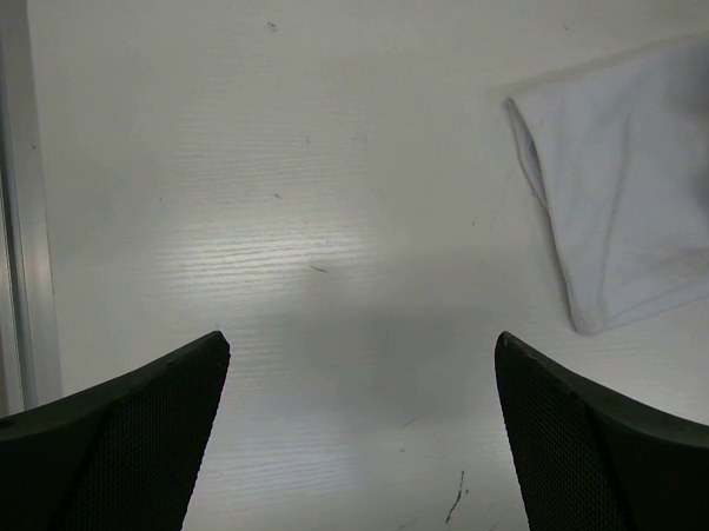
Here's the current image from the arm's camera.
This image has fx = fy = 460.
hmm, the fabric at x=634, y=146... left of my hand or right?

right

how far do I still have to push forward to be even with the fabric at x=634, y=146
I need it in cm. A rough figure will do. Digits only.

22

